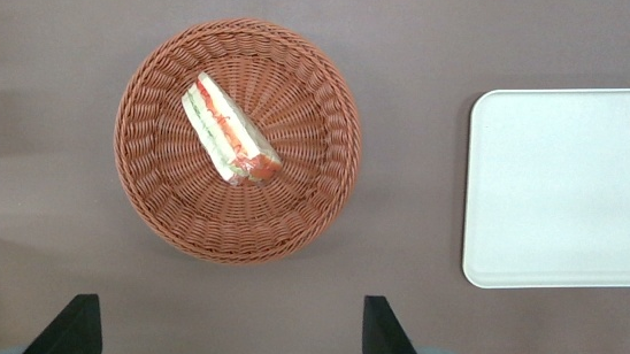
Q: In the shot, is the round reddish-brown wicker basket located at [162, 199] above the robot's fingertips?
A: yes
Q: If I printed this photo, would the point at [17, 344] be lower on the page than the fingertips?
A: yes
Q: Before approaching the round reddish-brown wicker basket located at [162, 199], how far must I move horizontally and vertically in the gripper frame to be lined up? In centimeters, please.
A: 12.1 cm left / 6.6 cm down
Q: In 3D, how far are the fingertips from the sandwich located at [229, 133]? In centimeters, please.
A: 32.4 cm
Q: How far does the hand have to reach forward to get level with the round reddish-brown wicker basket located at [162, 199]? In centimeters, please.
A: 40.1 cm
